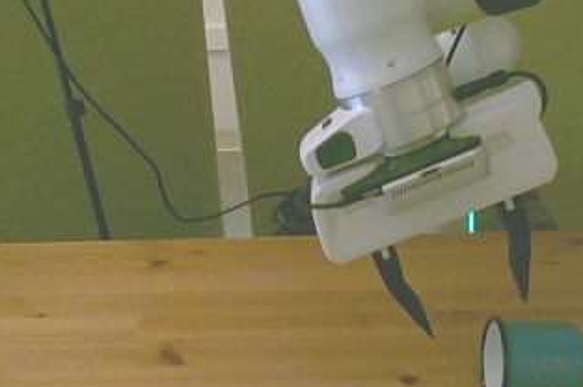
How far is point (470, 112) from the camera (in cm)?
56.0
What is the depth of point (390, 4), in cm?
50.3
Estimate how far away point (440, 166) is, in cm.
57.7
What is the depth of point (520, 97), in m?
0.555
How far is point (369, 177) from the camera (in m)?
0.576
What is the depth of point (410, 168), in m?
0.577
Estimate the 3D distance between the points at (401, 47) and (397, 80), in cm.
2.3
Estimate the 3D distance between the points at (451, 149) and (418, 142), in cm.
3.4
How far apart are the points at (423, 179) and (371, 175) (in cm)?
4.2
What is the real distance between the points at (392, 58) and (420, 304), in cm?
21.2
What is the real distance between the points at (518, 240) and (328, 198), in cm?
16.4
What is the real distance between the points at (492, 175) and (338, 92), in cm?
13.9
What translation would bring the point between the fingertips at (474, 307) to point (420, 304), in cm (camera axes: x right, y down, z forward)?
-5.0, -0.4, -1.5
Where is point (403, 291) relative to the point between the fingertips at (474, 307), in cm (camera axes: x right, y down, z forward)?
-6.5, -1.5, -2.0
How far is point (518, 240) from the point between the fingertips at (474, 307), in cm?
7.4
